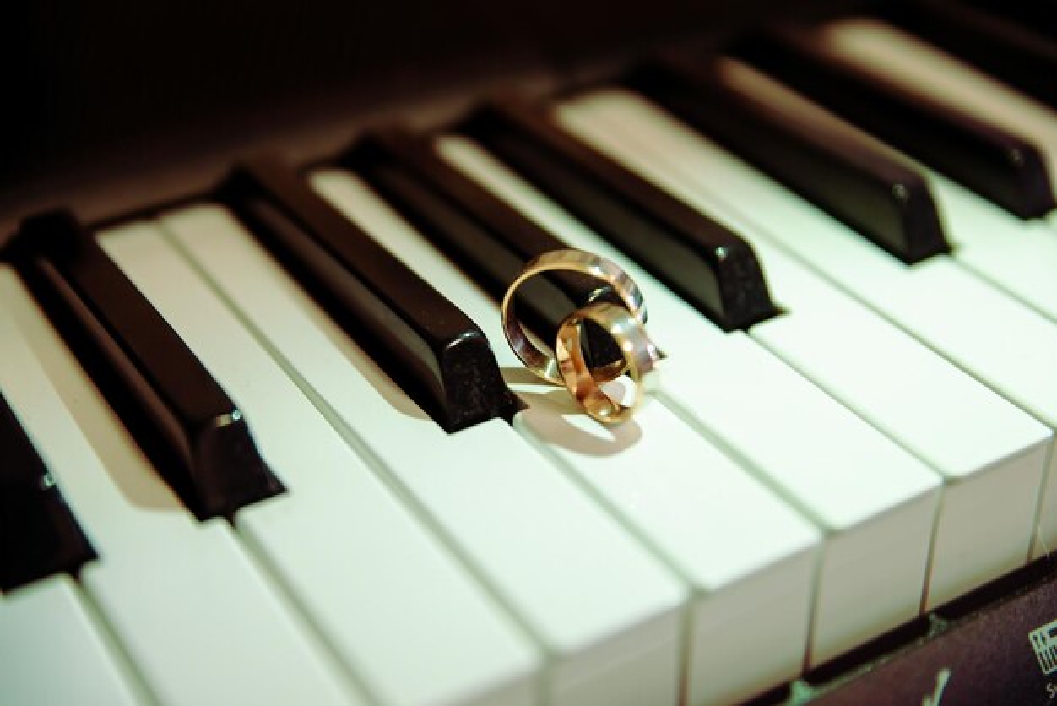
how about the black piano key at (804, 159), is it farther than 20 centimetres from the camera
Answer:
yes
the depth at the pair of wedding rings?
Answer:
36.6 centimetres
Looking at this photo, what's the depth of the white piano key at (780, 446)?
Answer:
35.0 centimetres
the depth at point (54, 510)?
Answer:
33.3 centimetres
Point (497, 134) — depth?
Answer:
44.4 centimetres
